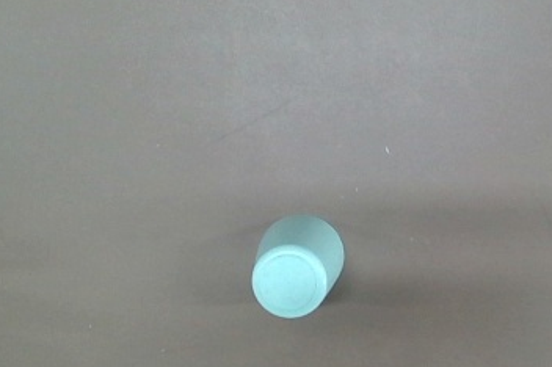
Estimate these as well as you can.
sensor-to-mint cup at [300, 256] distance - 44.9 cm
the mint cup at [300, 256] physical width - 6.3 cm
